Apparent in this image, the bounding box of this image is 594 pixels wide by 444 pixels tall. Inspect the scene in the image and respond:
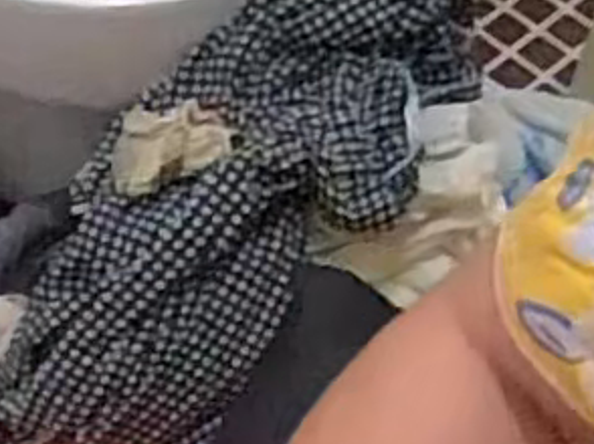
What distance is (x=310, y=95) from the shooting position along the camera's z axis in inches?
26.97

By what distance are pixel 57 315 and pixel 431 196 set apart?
226mm

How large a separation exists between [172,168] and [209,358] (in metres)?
0.107

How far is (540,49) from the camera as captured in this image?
1.229 m

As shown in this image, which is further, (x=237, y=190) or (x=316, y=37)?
(x=316, y=37)

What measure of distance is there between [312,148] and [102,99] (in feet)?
0.515

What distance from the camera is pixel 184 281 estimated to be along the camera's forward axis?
0.628 meters

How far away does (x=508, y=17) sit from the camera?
1.223 meters

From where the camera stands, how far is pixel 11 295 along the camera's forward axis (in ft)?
2.615

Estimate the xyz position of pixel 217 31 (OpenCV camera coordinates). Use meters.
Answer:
(-0.047, -0.110, 0.698)

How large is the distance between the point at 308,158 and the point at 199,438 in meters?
0.170

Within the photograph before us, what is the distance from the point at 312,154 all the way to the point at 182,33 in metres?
0.114

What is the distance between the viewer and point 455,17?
28.56 inches

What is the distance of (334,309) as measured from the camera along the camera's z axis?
682 millimetres

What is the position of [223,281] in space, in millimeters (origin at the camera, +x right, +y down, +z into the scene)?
(-40, 32, 639)

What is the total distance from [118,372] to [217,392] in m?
0.060

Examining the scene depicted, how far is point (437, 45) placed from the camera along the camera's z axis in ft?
2.450

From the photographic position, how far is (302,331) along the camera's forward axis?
681 millimetres

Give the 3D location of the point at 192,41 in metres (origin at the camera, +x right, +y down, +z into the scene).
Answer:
(-0.062, -0.106, 0.710)
